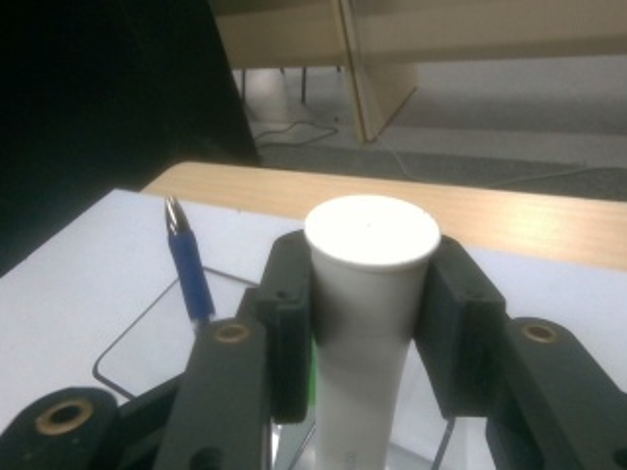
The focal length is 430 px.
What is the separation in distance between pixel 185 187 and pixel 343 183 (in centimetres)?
20.0

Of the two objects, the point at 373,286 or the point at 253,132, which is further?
the point at 253,132

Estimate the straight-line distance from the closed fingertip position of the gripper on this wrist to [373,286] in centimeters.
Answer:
3.3

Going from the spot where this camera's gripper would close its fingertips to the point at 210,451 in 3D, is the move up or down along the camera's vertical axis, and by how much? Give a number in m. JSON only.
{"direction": "down", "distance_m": 0.017}

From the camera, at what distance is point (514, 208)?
0.356 metres

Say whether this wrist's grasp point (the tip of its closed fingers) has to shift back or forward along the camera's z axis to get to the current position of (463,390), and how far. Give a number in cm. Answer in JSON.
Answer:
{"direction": "back", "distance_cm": 3.7}

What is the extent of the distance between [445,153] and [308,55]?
0.673 m

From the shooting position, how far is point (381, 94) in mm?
1804

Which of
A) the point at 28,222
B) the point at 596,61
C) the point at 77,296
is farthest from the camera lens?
the point at 596,61

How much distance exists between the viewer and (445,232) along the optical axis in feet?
1.165

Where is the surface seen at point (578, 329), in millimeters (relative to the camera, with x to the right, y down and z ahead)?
(151, 54, 237)

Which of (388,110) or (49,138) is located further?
(388,110)

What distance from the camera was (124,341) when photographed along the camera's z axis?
0.176 m

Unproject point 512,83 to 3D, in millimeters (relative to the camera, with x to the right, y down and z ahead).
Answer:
(943, -720, 1984)

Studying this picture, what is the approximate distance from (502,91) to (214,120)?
1389 millimetres

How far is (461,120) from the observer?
183.4cm

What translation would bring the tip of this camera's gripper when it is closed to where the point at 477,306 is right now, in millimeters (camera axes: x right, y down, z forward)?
(15, 5, -42)

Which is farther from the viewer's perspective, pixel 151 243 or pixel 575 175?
pixel 575 175

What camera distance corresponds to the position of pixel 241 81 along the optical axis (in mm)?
2682

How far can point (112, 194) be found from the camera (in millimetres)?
503

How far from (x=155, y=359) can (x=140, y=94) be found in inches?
41.42

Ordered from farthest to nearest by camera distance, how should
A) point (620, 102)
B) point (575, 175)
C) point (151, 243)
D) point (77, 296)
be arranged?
point (620, 102), point (575, 175), point (151, 243), point (77, 296)

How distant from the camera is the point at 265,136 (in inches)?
84.31

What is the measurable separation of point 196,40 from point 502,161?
1.115 m

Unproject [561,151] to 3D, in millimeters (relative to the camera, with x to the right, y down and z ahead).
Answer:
(900, -303, 1515)

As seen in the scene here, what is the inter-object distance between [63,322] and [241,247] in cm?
15.6

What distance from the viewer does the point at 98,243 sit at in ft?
1.407
